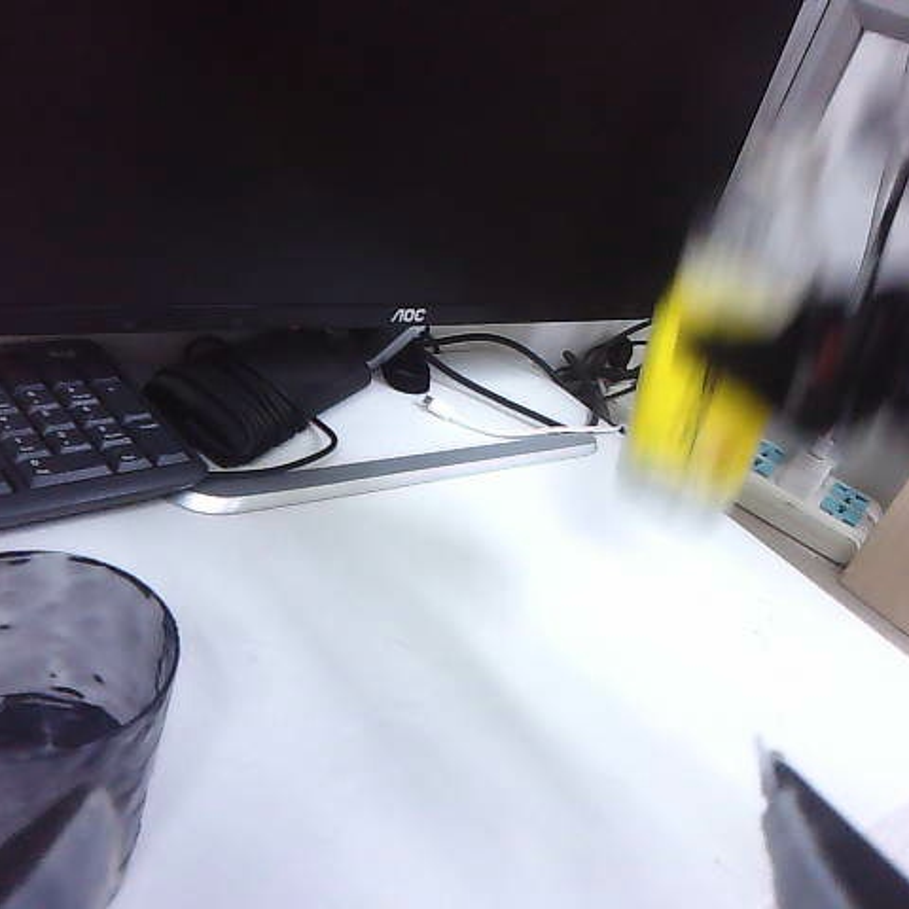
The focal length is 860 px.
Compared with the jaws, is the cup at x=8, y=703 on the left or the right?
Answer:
left
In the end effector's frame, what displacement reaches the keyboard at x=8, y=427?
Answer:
left by 9.2 inches, then down by 4.2 inches, then forward by 11.7 inches
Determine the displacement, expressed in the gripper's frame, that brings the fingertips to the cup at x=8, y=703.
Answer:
left by 5.4 inches, then down by 4.0 inches, then forward by 4.6 inches
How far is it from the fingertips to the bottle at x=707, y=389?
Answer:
about 11.1 inches
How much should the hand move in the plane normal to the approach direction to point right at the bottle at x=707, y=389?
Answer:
right by 3.4 inches, then down by 2.7 inches
